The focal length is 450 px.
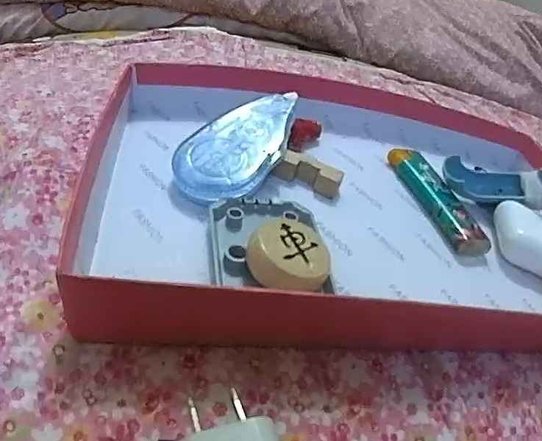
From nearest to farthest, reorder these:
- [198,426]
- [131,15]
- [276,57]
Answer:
[198,426] → [276,57] → [131,15]

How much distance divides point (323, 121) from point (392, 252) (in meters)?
0.113

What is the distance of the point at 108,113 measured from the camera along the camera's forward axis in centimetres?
19.9

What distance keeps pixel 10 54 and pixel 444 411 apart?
0.522 m

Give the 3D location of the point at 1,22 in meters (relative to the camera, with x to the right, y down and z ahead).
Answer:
(-0.446, -0.382, 0.638)

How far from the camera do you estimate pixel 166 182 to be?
0.208 meters

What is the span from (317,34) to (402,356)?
2.161 feet

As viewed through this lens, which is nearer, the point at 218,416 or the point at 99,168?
the point at 218,416

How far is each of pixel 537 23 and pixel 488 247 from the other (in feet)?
2.506

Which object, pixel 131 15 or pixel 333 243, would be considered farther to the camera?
pixel 131 15

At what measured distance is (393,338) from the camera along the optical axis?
0.151 m

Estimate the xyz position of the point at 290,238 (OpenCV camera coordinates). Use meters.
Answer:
(0.007, 0.007, 0.166)

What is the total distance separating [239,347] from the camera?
14.8 centimetres

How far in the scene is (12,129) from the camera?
23.2 centimetres

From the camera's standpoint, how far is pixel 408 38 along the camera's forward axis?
694 millimetres

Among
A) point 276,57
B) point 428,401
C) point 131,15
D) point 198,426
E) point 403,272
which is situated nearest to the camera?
point 198,426

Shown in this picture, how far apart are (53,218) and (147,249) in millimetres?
46

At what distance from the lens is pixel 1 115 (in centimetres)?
24.5

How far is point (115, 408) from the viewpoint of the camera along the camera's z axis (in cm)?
12.4

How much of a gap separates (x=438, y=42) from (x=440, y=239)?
1.999 ft

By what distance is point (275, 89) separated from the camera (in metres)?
0.269

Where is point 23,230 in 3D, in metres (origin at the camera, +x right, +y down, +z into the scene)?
(-0.102, -0.001, 0.168)

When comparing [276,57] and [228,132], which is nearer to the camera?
[228,132]
